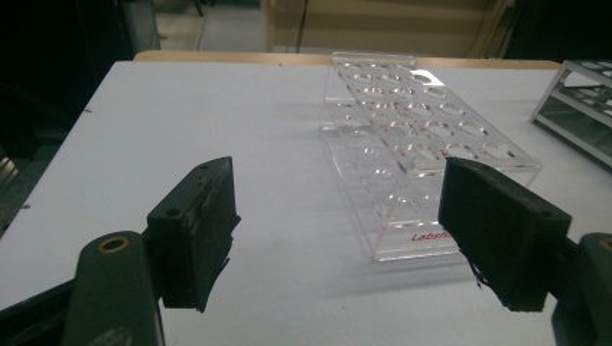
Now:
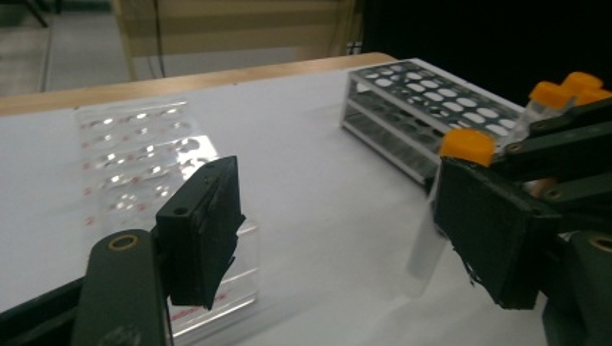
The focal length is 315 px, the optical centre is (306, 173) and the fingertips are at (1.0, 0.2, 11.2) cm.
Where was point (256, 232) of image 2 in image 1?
[538, 170]
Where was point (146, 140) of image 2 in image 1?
[396, 82]
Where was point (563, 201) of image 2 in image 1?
out of view
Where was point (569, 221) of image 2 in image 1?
out of view
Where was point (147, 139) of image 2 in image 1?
[397, 82]
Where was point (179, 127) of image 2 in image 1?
[417, 79]
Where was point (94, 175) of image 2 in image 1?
[368, 98]
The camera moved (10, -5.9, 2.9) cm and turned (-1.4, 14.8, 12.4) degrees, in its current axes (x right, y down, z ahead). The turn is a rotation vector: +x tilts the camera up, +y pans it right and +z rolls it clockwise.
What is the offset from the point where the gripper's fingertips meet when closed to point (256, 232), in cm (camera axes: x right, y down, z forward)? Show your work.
Match in image 1: (538, 170)
Lens distortion: small
Corrected for the turn = (538, 170) rotated by (1.4, -14.8, -12.4) degrees = (426, 128)
Shift in x = 426 - 256 = 170 px
Pixels from centre = 426 - 306 = 120 px
Depth = (focal length × move right - pixels from centre × move ahead) / shift = (315 × 10 - 120 × 2.9) / 170 = (3150 - 348) / 170 = 2802 / 170 = 16.5 cm
Right of the camera = (x - centre x) × depth / focal length = (256 - 306) × 16.5 / 315 = -2.6 cm
Down from the camera = (y - centre y) × depth / focal length = (232 - 173) × 16.5 / 315 = 3.1 cm
From the fingertips = (right, down, depth) - fingertips = (-2.6, 3.1, 16.5) - (1.0, 0.2, 11.2) = (-3.6, 2.9, 5.3) cm
Is that point where the fingertips would close? no
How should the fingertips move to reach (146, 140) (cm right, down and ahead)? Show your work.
Match in image 1: (396, 82)
Lens distortion: small
Corrected for the turn = (396, 82) rotated by (1.4, -14.8, -12.4) degrees = (292, 68)
Shift in x = 292 - 146 = 146 px
Pixels from centre = 292 - 306 = -14 px
Depth = (focal length × move right - pixels from centre × move ahead) / shift = (315 × 10 - (-14) × 2.9) / 146 = (3150 - (-40.6)) / 146 = 3190.6 / 146 = 21.9 cm
Right of the camera = (x - centre x) × depth / focal length = (146 - 306) × 21.9 / 315 = -11.1 cm
Down from the camera = (y - centre y) × depth / focal length = (140 - 173) × 21.9 / 315 = -2.3 cm
From the fingertips = (right, down, depth) - fingertips = (-11.1, -2.3, 21.9) - (1.0, 0.2, 11.2) = (-12.1, -2.5, 10.7) cm
Is that point where the fingertips would close? no
